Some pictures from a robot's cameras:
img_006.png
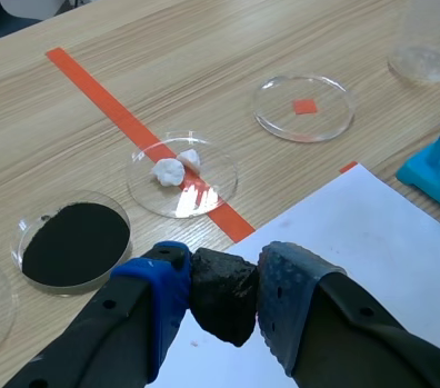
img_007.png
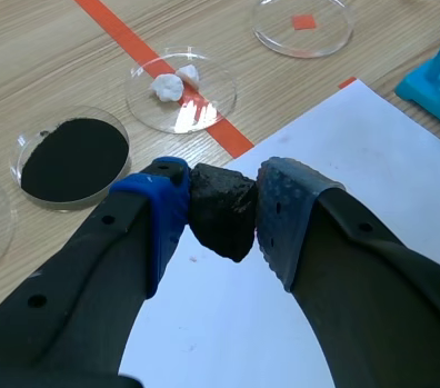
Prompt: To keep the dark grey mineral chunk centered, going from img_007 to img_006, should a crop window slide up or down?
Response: down

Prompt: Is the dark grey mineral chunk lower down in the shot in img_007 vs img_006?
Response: no

